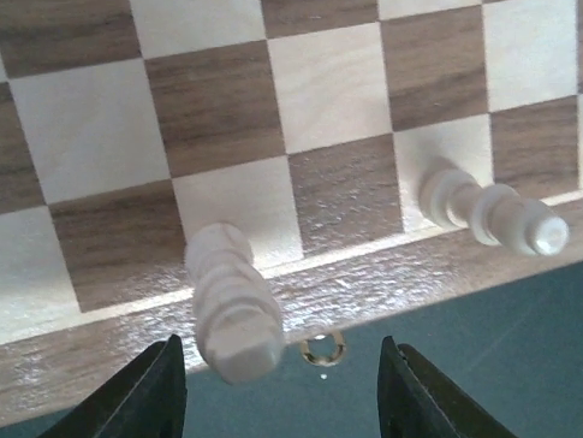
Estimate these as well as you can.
Checking: how far is the point at 60,253 from my camera right now? -> 11.7 cm
What's the camera depth reading for the point at 129,395? -> 6.8 cm
Could you estimate how far the point at 243,213 is from the camera? -> 12.6 cm
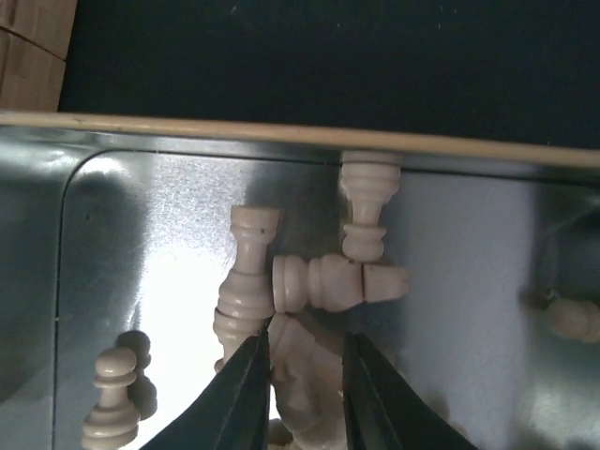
Checking: how far is the point at 134,403 from my camera right now? -> 12.1 cm
What's the camera depth reading for the point at 416,241? -> 11.3 cm
Could you estimate how far the point at 434,181 is from the camera? -> 11.1 cm
